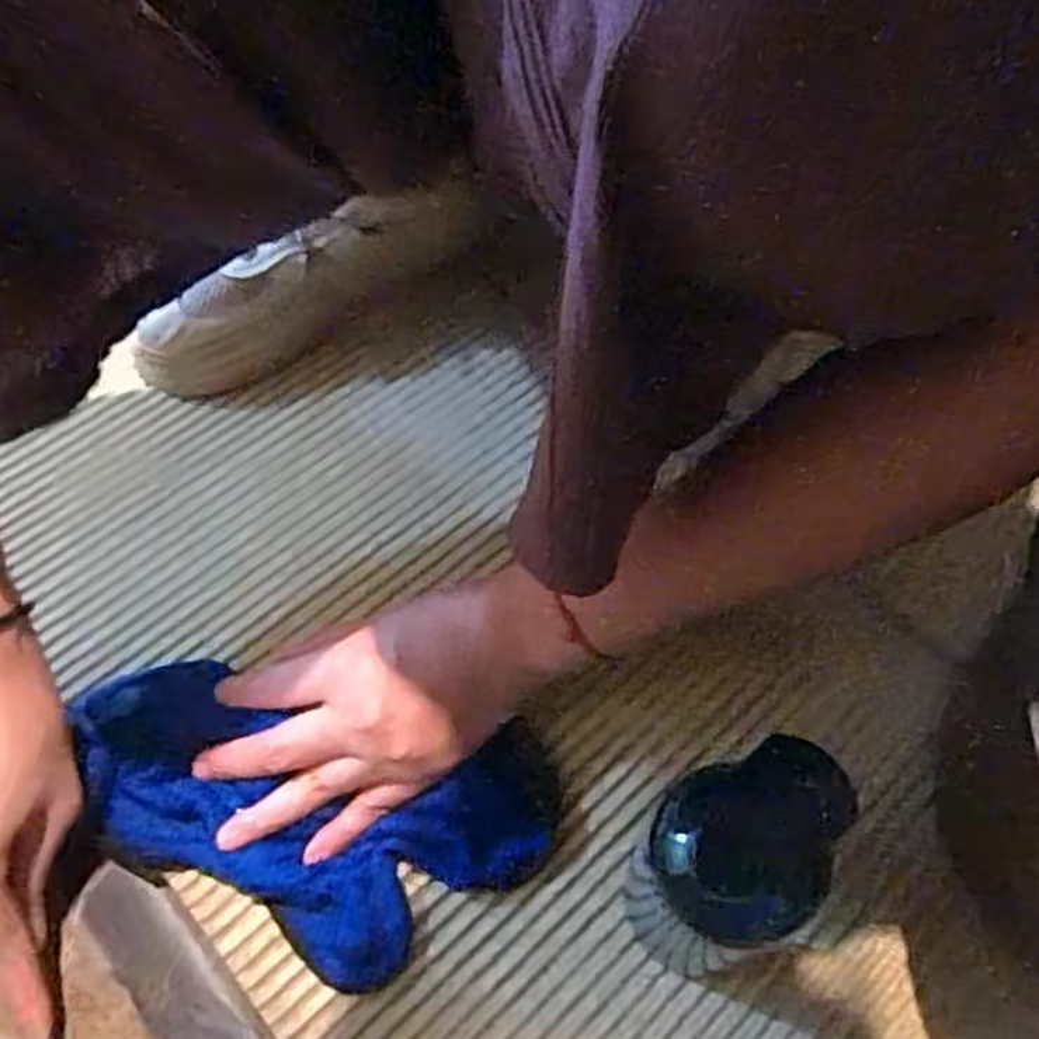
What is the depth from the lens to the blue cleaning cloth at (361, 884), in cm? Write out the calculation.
Edges: (68, 716), (561, 820)
Real span parallel to the image plane: about 22.8 cm
Apparent span = sqrt((561 - 68)^2 + (820 - 716)^2) = 504 px
Focal length: about 940 px
Distance = focal length * real span / apparent span = 940 * 22.8 / 504 = 42.5 cm
